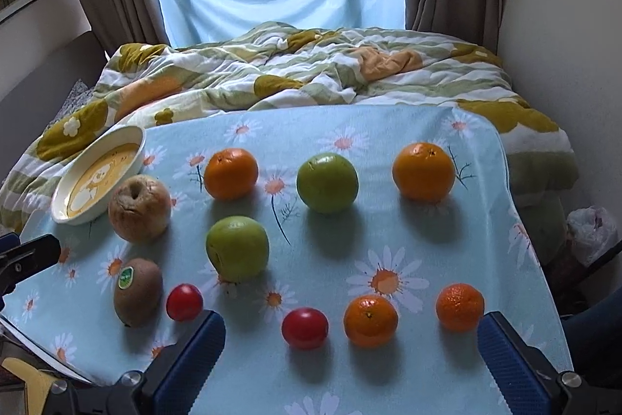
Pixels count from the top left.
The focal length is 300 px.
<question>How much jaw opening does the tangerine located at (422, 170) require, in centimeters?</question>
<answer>5.7</answer>
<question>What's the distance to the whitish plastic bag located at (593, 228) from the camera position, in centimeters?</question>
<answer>54.4</answer>
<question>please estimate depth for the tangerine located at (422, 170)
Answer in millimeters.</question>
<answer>252</answer>
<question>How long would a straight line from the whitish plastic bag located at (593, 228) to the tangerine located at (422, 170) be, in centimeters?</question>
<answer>60.1</answer>
